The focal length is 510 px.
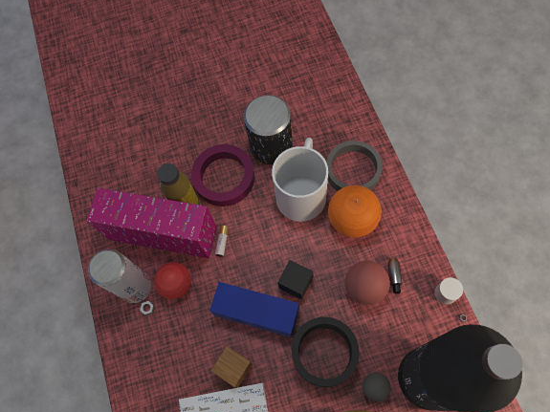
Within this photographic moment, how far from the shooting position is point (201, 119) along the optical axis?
3.049 feet

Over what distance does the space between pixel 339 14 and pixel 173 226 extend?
4.302ft

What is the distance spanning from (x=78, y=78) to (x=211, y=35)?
27.0cm

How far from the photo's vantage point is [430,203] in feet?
4.988

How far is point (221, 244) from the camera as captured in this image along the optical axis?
0.824 metres

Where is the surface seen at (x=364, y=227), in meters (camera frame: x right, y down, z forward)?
(0.136, 0.033, 0.775)

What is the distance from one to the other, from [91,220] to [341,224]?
37.8 cm

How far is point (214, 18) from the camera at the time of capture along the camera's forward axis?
3.319ft

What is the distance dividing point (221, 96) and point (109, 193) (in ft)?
0.960

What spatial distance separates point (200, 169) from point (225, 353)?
0.309 metres

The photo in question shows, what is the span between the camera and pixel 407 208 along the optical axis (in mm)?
842

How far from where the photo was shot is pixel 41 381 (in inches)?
55.10

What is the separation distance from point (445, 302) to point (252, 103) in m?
0.427

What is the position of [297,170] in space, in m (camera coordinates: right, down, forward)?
(0.037, -0.059, 0.849)

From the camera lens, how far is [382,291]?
0.740 metres

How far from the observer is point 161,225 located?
2.474 ft

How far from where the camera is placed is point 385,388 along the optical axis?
2.326 feet

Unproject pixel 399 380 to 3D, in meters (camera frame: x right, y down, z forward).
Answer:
(0.180, 0.254, 0.738)
